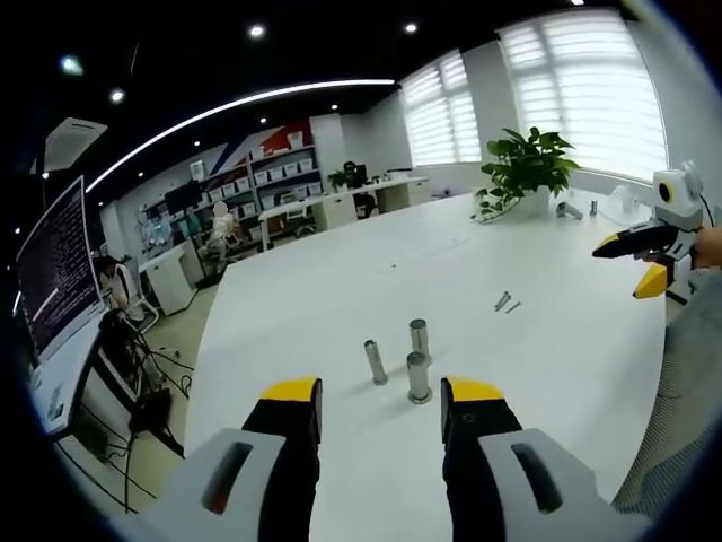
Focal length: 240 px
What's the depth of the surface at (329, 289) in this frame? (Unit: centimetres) approximately 53.1cm
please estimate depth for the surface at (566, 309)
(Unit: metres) approximately 0.301m
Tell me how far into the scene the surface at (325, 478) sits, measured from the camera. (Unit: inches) approximately 6.4in
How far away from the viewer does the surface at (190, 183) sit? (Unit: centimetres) approximately 261.5cm
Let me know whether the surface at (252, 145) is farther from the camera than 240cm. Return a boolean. true
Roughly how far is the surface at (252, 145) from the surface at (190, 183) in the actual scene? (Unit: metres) approximately 2.342m
